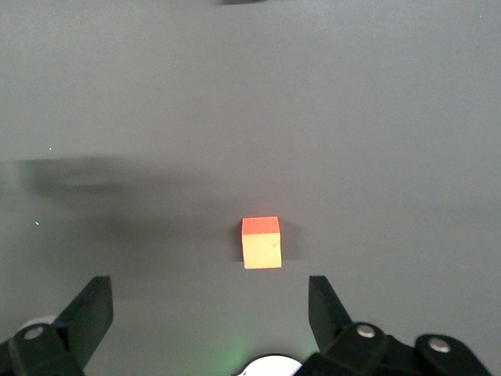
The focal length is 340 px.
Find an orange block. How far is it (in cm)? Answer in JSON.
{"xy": [261, 242], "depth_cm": 53.6}
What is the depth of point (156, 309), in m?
0.658
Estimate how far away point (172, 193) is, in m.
0.585
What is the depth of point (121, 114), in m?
0.551
